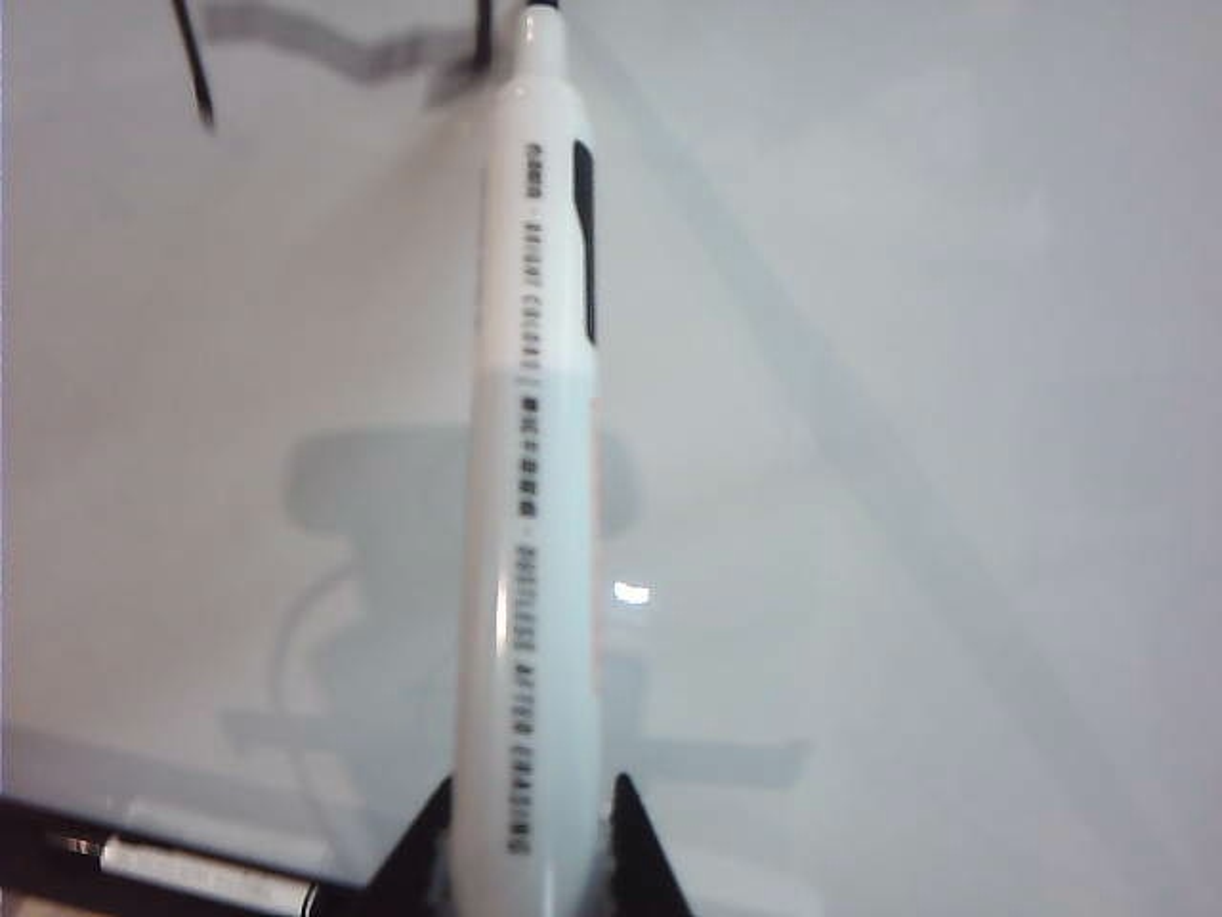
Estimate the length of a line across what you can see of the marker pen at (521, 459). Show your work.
Real span ≈ 1.4 cm
Edges: (470, 459), (596, 459)
Apparent span = 596 − 470 = 126 px
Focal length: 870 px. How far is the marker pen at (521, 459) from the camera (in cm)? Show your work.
Depth = focal length × real span ÷ apparent span = 870 × 1.4 ÷ 126 = 9.7 cm
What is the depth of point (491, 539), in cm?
9.0
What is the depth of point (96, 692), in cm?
35.5
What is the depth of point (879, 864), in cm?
29.2
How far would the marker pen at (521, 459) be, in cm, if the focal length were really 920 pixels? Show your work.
Depth = focal length × real span ÷ apparent span = 920 × 1.4 ÷ 126 = 10.2 cm
